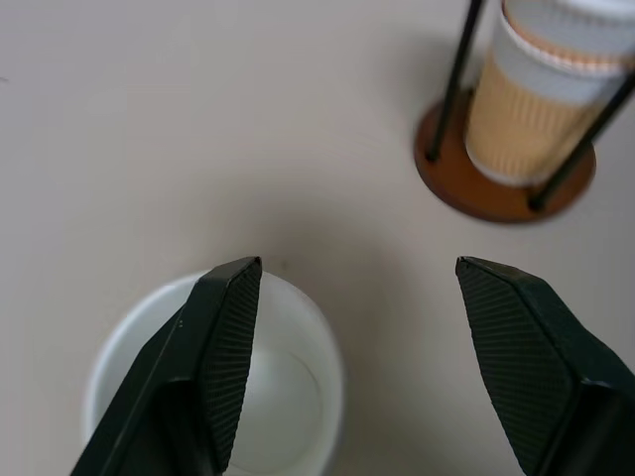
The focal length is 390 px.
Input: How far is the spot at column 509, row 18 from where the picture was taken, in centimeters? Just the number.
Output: 16.7
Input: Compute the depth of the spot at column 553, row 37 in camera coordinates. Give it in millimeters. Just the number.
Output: 154
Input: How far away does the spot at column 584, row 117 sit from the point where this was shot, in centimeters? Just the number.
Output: 17.9
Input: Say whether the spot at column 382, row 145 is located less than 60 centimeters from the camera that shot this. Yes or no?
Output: yes
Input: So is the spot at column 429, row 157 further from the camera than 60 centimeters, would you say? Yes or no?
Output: no
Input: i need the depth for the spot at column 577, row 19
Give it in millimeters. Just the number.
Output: 143
